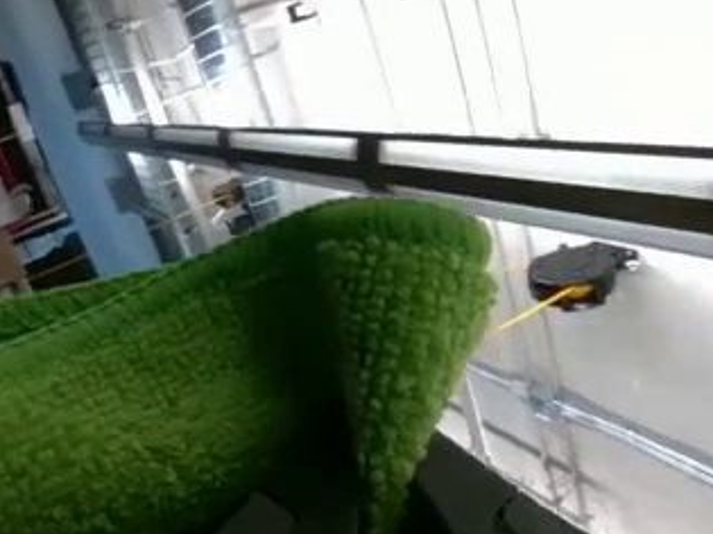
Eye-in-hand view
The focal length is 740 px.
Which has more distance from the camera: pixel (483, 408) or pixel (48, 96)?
It's pixel (48, 96).
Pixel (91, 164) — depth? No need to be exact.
Estimated at 14 ft.
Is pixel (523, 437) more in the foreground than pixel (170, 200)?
Yes
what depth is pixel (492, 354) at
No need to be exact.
Roughly 11 ft from the viewpoint.
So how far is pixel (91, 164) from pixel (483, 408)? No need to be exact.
Looks like 9 ft.
